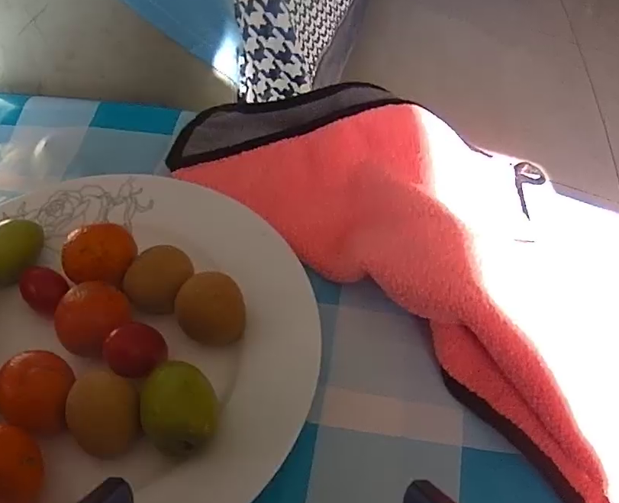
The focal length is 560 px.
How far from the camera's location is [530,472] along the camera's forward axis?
200 mm

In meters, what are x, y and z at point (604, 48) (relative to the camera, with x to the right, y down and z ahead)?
(0.764, -0.559, 1.278)

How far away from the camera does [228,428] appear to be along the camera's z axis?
19.4cm

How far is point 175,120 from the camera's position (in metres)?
0.344

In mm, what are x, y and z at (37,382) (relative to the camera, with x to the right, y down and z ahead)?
(-98, 44, 183)

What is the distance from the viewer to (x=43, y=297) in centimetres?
22.6

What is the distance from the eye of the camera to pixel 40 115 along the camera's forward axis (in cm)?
34.4

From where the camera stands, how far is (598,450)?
0.183 meters

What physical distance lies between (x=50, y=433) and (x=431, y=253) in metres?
0.161

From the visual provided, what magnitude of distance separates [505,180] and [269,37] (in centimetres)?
22.0

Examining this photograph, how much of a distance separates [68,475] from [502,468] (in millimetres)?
166

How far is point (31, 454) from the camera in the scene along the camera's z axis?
168 mm

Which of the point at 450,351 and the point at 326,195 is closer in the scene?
the point at 450,351

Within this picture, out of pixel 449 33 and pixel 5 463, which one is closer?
pixel 5 463

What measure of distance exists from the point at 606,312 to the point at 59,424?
24.0 centimetres

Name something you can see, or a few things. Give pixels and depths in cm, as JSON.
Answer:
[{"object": "fruit plate", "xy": [275, 331], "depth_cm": 22.3}]

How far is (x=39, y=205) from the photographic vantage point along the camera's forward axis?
0.273 meters

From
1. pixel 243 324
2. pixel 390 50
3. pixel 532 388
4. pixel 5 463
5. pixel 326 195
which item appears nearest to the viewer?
pixel 5 463
